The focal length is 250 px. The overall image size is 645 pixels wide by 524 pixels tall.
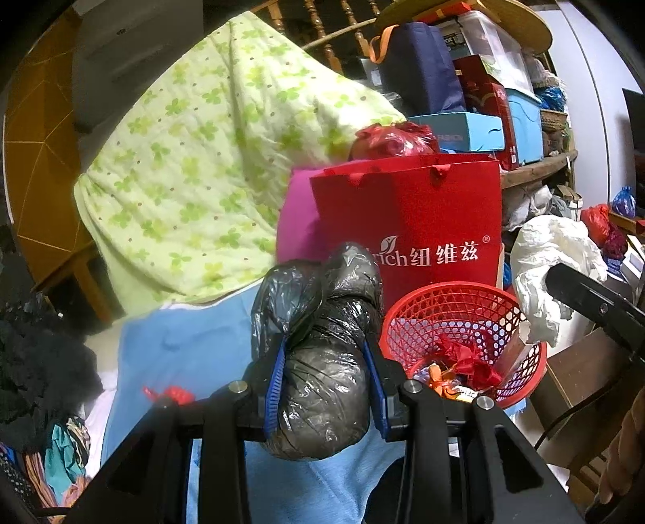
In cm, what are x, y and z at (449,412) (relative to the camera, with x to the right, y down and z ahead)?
(4.3, 4.9, 6.4)

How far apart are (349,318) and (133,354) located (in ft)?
2.81

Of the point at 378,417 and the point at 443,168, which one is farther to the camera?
the point at 443,168

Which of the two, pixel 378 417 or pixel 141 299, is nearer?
pixel 378 417

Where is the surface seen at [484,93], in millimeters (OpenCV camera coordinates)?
(526, -564, 537)

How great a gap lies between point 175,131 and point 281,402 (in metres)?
1.25

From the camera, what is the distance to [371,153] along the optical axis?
0.55 meters

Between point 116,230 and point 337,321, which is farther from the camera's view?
point 116,230

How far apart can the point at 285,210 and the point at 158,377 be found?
64.4 centimetres

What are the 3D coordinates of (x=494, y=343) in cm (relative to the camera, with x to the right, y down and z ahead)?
(29.8, 13.5, 33.5)

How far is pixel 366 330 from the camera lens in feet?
0.38

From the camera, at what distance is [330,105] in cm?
66.9

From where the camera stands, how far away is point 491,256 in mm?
371

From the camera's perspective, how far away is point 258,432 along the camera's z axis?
6.0cm

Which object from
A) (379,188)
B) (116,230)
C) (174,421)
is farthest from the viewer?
(116,230)

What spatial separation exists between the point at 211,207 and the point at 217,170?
17.4cm

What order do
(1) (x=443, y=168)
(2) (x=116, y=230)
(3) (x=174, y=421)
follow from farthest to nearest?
(2) (x=116, y=230), (1) (x=443, y=168), (3) (x=174, y=421)

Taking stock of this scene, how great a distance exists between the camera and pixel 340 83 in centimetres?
71.3

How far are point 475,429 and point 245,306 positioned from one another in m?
0.78

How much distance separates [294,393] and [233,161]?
1146mm

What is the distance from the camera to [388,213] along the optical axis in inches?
15.01

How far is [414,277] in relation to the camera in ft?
1.42

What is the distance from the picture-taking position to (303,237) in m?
0.64
